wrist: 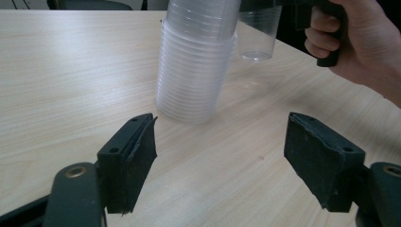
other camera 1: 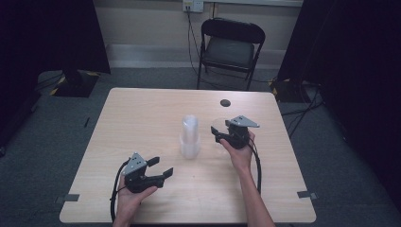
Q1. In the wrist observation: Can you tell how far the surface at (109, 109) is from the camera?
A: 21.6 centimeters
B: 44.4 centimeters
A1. A

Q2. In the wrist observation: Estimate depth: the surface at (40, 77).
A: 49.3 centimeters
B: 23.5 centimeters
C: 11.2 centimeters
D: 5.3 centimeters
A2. B

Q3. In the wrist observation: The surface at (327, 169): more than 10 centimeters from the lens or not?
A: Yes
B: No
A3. B

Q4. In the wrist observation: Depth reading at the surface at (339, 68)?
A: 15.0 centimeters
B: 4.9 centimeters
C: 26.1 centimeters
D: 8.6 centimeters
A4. C

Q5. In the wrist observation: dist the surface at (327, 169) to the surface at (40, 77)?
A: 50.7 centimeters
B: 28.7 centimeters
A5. B

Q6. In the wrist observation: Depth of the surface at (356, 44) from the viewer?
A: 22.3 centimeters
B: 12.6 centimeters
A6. A

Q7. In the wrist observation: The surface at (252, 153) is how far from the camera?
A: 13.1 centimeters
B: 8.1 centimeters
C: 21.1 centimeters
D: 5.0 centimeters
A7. C

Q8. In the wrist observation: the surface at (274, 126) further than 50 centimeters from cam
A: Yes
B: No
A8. B

